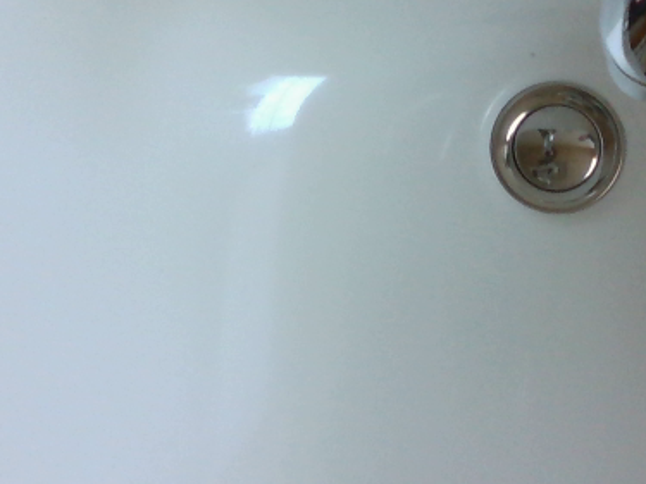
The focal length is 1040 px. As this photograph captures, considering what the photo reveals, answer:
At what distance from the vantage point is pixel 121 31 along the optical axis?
305 millimetres

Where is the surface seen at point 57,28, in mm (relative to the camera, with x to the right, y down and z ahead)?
(-76, -62, 305)

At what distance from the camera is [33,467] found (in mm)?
300

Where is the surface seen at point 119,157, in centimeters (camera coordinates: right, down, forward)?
(-5.9, -2.5, 30.5)

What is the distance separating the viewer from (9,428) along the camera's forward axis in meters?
0.30

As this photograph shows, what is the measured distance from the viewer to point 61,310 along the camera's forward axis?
0.30 metres

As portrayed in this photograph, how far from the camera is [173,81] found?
308 millimetres

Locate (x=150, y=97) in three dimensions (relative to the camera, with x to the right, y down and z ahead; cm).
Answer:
(-5.0, -4.2, 30.7)

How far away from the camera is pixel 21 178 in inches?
11.93

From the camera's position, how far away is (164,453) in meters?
0.30

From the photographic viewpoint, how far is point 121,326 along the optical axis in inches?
11.82

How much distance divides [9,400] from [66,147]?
0.241ft

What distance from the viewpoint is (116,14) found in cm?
30.5
